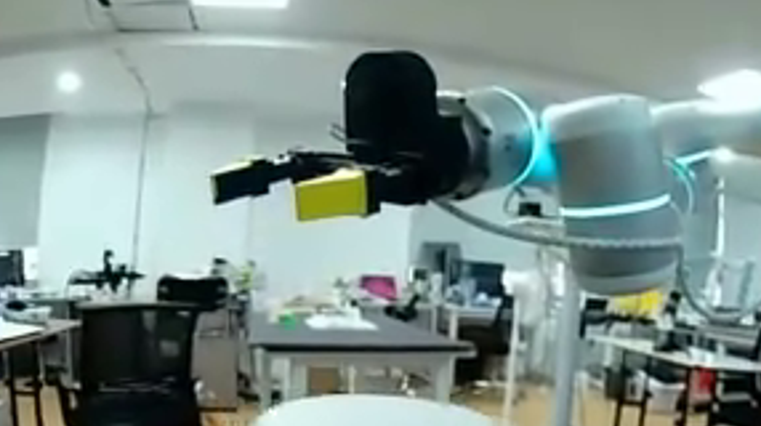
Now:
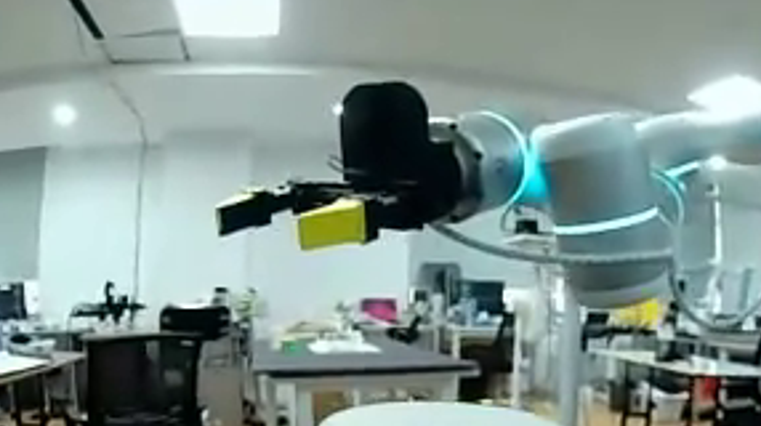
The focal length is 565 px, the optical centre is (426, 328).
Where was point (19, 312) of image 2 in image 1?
[17, 279]
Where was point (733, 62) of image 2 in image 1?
[741, 59]
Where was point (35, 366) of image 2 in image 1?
[30, 333]
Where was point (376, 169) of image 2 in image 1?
[380, 140]
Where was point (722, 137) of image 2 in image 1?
[735, 127]
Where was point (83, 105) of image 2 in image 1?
[88, 72]
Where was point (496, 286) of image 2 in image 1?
[496, 268]
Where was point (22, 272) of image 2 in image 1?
[21, 239]
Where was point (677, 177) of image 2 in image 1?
[687, 165]
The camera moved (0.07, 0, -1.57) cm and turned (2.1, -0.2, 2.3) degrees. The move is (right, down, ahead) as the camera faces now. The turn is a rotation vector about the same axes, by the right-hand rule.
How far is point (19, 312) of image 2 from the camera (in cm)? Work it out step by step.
Same point in image 1: (17, 279)
Lens distortion: too large to triangulate
Depth by eye ~ 315.7 cm
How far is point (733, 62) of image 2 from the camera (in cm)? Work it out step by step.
Same point in image 1: (741, 59)
Lens distortion: too large to triangulate
Depth by eye ~ 261.0 cm
